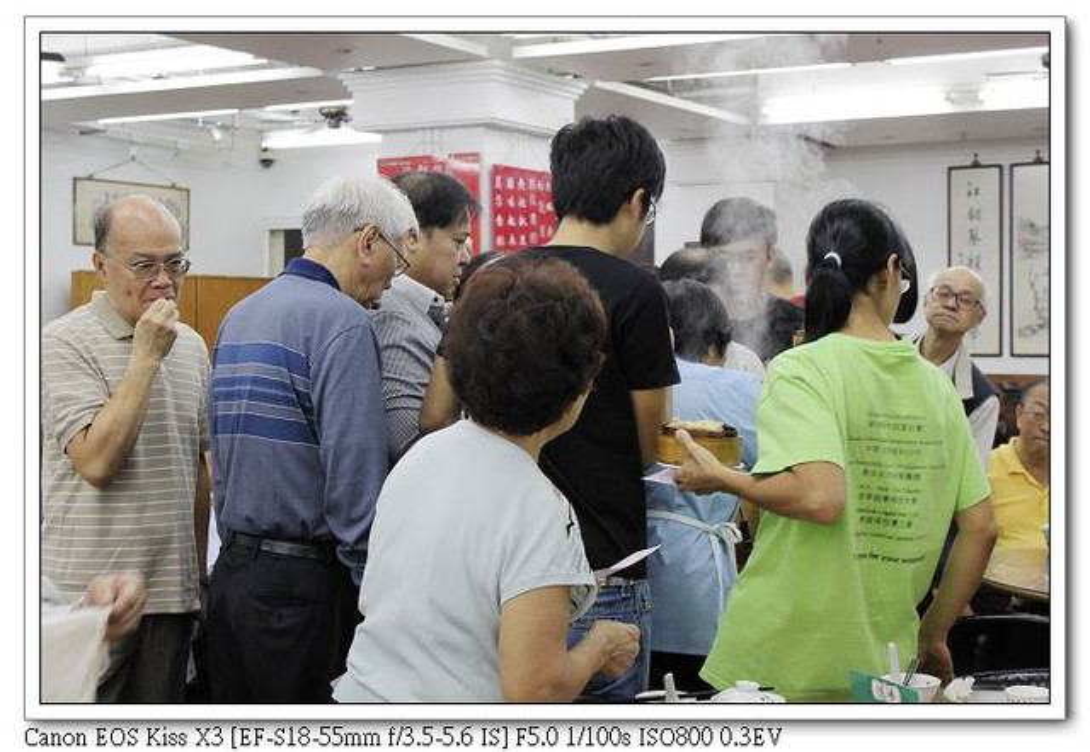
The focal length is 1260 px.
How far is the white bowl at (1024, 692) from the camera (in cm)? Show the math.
Endpoints: (1004, 693), (1049, 693)
Actual span ~ 7.2 cm
Span in pixels = 1049 - 1004 = 45 px
Depth = focal length * actual span / span in pixels = 1260 * 7.2 / 45 = 201.6 cm
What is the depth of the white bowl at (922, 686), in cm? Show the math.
Endpoints: (907, 685), (942, 685)
Actual span ~ 5.5 cm
Span in pixels = 942 - 907 = 35 px
Depth = focal length * actual span / span in pixels = 1260 * 5.5 / 35 = 198.0 cm
